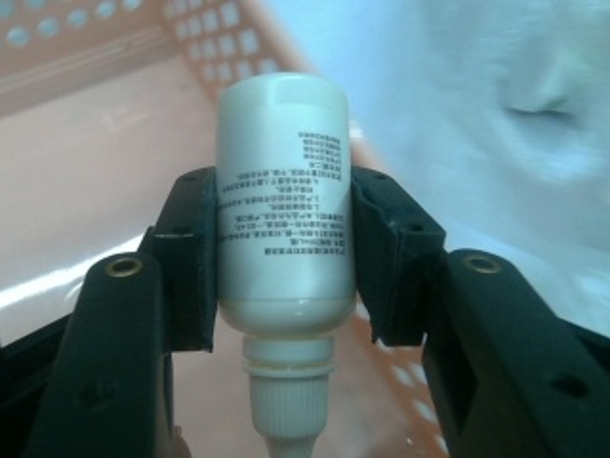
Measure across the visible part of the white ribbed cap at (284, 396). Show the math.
Actual size: about 1.7 cm
Opposite edges: (252, 396), (326, 396)
Apparent size = 326 - 252 = 74 px
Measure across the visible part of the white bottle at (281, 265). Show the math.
Actual size: about 3.1 cm
Opposite edges: (220, 265), (351, 265)
Apparent size = 351 - 220 = 131 px
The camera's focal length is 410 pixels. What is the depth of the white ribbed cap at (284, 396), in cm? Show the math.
Distance from the camera = focal length * actual size / apparent size = 410 * 1.7 / 74 = 9.4 cm
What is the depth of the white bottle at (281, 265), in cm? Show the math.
Distance from the camera = focal length * actual size / apparent size = 410 * 3.1 / 131 = 9.7 cm
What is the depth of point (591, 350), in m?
0.066
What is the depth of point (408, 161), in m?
0.220
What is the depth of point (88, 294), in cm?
7.0
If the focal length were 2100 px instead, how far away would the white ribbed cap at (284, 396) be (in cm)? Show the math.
Distance from the camera = focal length * actual size / apparent size = 2100 * 1.7 / 74 = 48.2 cm
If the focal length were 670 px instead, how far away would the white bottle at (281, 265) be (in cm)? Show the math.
Distance from the camera = focal length * actual size / apparent size = 670 * 3.1 / 131 = 15.9 cm
